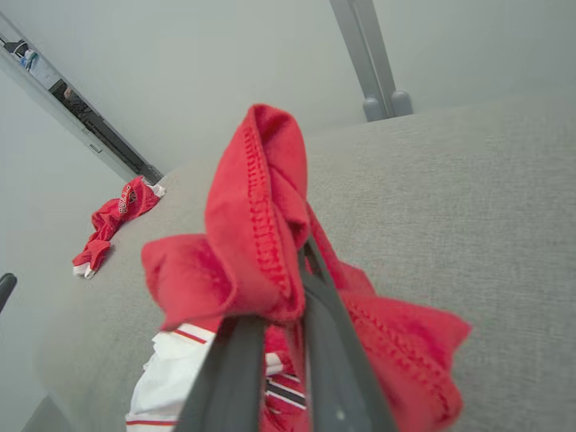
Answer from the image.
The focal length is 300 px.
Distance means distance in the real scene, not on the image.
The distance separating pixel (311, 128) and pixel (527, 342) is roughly 75.3 centimetres.
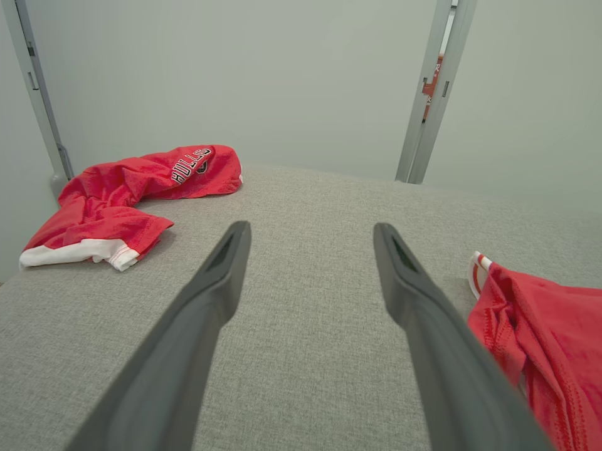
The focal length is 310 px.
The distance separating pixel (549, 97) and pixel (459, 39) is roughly 25.4 centimetres.
